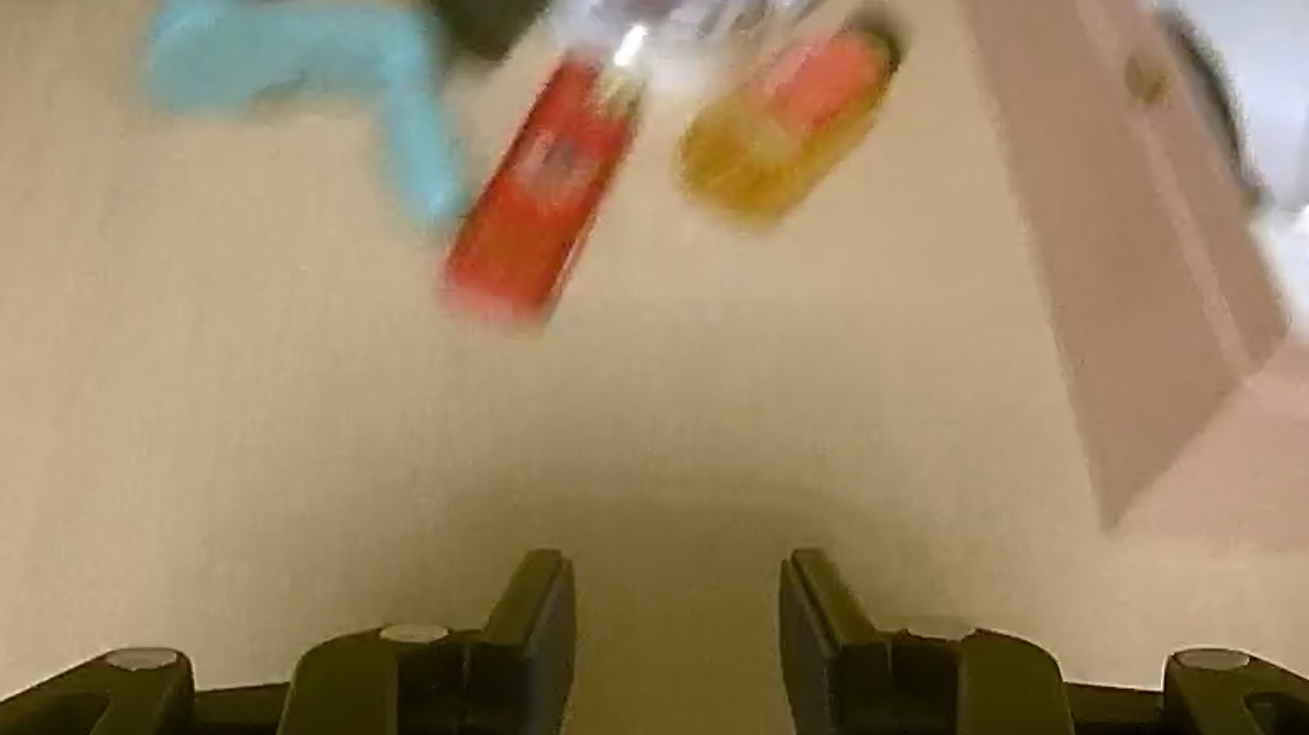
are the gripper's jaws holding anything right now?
no, they're empty

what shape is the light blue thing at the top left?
it's a bent shape, a bit like an upside-down l.

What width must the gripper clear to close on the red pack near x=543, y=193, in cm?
2.4 centimeters

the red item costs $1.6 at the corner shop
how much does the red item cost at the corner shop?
it costs $1.6.

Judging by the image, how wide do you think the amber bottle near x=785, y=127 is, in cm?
3.1 centimeters

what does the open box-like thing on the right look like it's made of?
cardboard, probably

